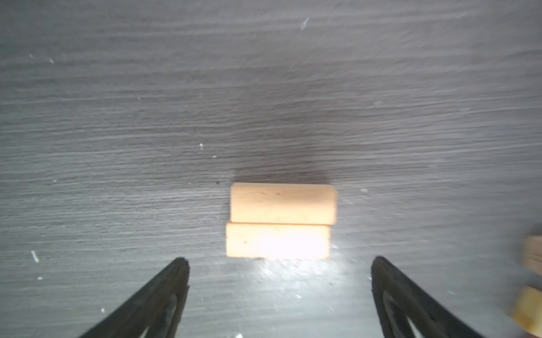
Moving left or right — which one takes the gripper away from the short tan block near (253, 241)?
right
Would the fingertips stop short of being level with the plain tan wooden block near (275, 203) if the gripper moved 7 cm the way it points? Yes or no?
no
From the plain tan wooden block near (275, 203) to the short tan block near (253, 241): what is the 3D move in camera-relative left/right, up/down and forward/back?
1.6 cm left / 2.5 cm down / 0.1 cm forward
